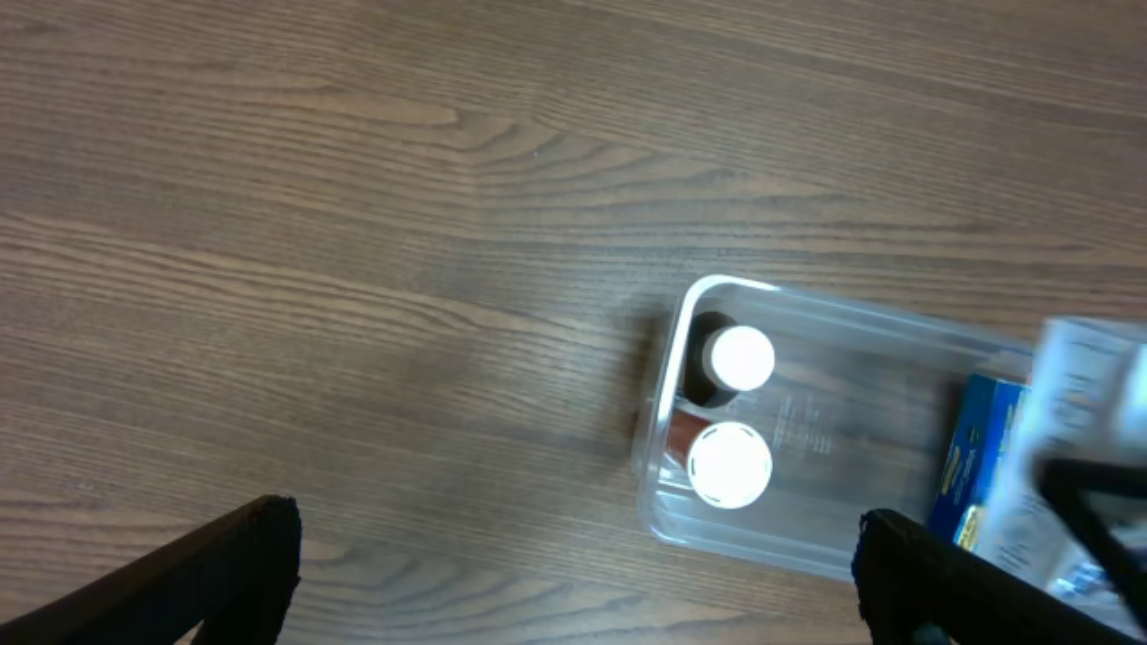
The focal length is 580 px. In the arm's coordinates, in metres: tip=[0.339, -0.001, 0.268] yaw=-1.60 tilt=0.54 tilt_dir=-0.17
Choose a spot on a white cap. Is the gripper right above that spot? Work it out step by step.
White cap: pixel (730, 457)
Where the gripper would land: (536, 411)
Offset right in the picture ≈ 0.075 m
Offset up in the picture ≈ -0.008 m
Picture right, in the arm's axes = (cos(yaw), sin(yaw)) = (cos(-1.60), sin(-1.60)) = (-0.029, -1.000)
Picture up, in the arm's axes = (-sin(yaw), cos(yaw)) = (1.000, -0.029)
Move = offset right × picture right + offset up × picture up = 0.075 × (-0.029, -1.000) + (-0.008) × (1.000, -0.029) = (-0.010, -0.075) m
Goal = tip + move = (0.339, -0.001) + (-0.010, -0.075) = (0.329, -0.076) m
Length of the move = √((-0.010)² + (-0.075)²) = 0.076 m
Lined up (within 0.02 m)? 0.076 ≥ 0.02, so no
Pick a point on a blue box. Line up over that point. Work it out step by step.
Blue box: pixel (993, 396)
Where the gripper would land: (536, 411)
Offset right in the picture ≈ 0.275 m
Offset up in the picture ≈ 0.013 m
Picture right, in the arm's axes = (cos(yaw), sin(yaw)) = (cos(-1.60), sin(-1.60)) = (-0.029, -1.000)
Picture up, in the arm's axes = (-sin(yaw), cos(yaw)) = (1.000, -0.029)
Move = offset right × picture right + offset up × picture up = 0.275 × (-0.029, -1.000) + 0.013 × (1.000, -0.029) = (0.005, -0.275) m
Goal = tip + move = (0.339, -0.001) + (0.005, -0.275) = (0.344, -0.276) m
Length of the move = √(0.005² + (-0.275)²) = 0.275 m
Lined up already (within 0.02 m)? 0.275 ≥ 0.02, so no
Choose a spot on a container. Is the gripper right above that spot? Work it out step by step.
Container: pixel (853, 405)
Where the gripper would land: (536, 411)
Offset right in the picture ≈ 0.210 m
Offset up in the picture ≈ 0.004 m
Picture right, in the arm's axes = (cos(yaw), sin(yaw)) = (cos(-1.60), sin(-1.60)) = (-0.029, -1.000)
Picture up, in the arm's axes = (-sin(yaw), cos(yaw)) = (1.000, -0.029)
Move = offset right × picture right + offset up × picture up = 0.210 × (-0.029, -1.000) + 0.004 × (1.000, -0.029) = (-0.002, -0.210) m
Goal = tip + move = (0.339, -0.001) + (-0.002, -0.210) = (0.337, -0.211) m
Length of the move = √((-0.002)² + (-0.210)²) = 0.210 m
Lined up (within 0.02 m)? 0.210 ≥ 0.02, so no
